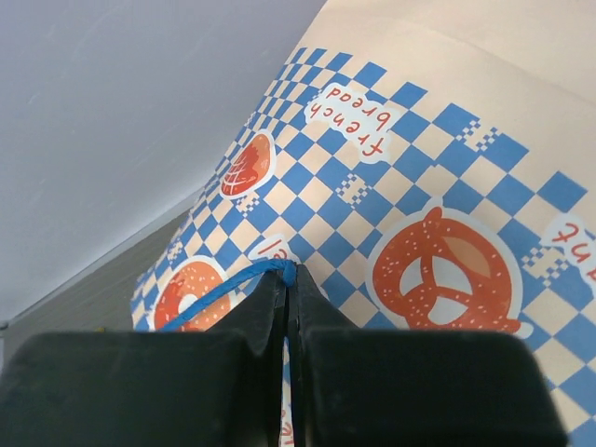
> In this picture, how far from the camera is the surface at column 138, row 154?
I'd say 42.2 centimeters.
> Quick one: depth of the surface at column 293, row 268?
That's 13.4 centimeters.
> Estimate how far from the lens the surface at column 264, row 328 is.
I'd estimate 8.1 centimeters.
